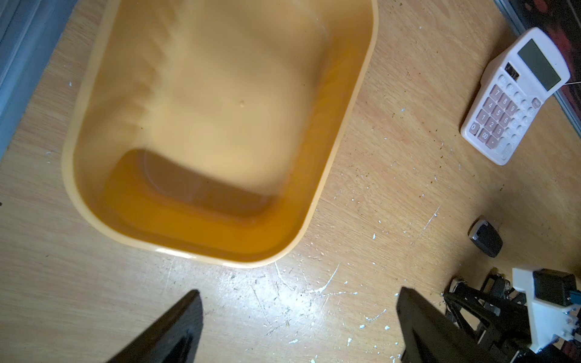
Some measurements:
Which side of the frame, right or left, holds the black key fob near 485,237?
right
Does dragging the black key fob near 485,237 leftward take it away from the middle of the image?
no
